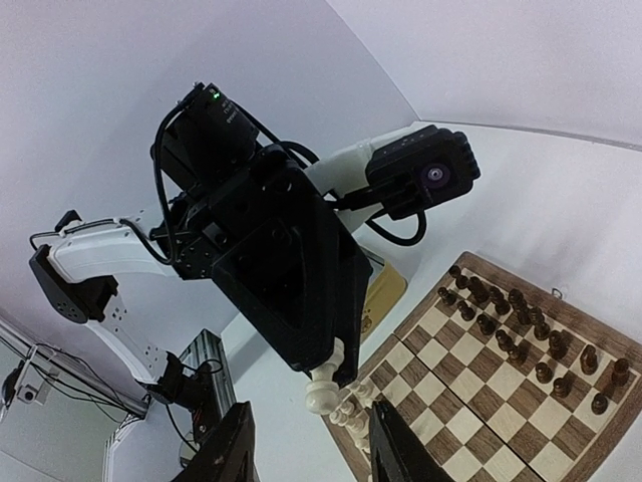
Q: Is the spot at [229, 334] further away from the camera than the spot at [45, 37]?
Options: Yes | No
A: Yes
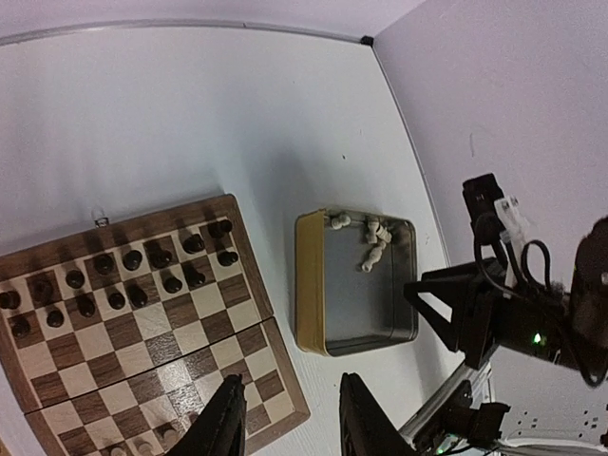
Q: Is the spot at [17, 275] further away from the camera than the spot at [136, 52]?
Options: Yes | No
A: No
